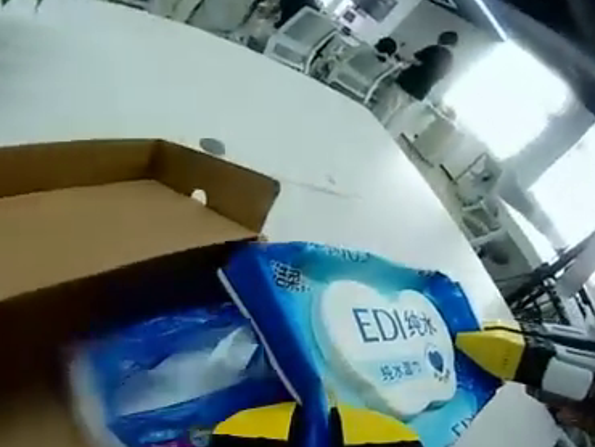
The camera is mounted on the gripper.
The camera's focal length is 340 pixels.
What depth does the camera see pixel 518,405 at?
Roughly 42.7cm.
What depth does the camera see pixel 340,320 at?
Roughly 13.2cm.
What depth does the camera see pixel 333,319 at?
Roughly 13.0cm.
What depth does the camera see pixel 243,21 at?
Roughly 250.3cm.
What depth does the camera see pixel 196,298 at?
Roughly 21.4cm.
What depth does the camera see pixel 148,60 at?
Roughly 51.6cm.
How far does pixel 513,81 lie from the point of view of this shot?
Roughly 369.5cm.
